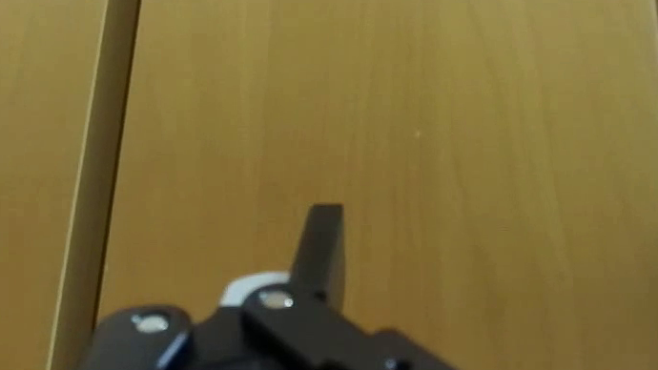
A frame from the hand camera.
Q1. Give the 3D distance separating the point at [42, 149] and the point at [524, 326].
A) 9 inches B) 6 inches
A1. A

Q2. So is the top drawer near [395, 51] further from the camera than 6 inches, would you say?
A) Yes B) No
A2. A

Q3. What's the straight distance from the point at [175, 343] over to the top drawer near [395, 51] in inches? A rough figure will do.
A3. 5 inches

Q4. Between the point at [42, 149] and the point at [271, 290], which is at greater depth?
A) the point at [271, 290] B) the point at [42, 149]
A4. B

